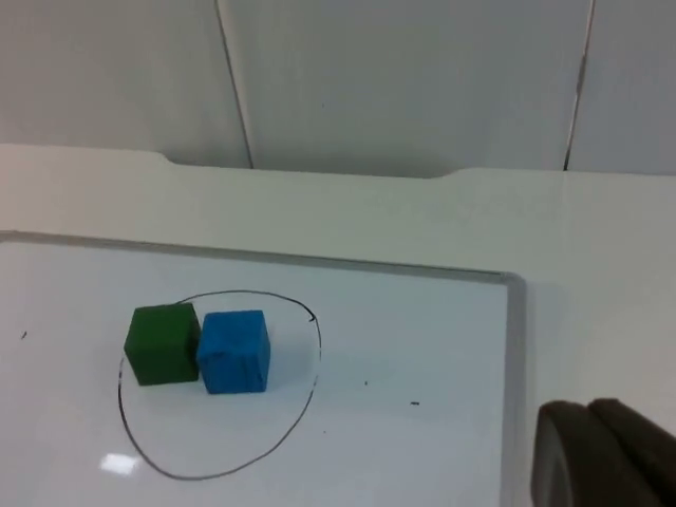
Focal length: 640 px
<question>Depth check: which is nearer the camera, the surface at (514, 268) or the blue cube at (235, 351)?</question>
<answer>The blue cube at (235, 351)</answer>
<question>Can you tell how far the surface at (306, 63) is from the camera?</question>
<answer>Around 74.4 centimeters</answer>
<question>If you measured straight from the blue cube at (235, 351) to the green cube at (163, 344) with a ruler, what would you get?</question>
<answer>Around 6.1 centimeters</answer>
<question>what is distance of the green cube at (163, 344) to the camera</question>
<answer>Around 51.6 centimeters</answer>
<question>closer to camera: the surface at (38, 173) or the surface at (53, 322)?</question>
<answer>The surface at (53, 322)</answer>
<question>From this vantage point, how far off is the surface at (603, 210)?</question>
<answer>Around 69.5 centimeters</answer>
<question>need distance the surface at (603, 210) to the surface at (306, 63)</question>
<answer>Around 36.8 centimeters</answer>
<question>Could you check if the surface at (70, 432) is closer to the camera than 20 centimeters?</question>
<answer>No</answer>
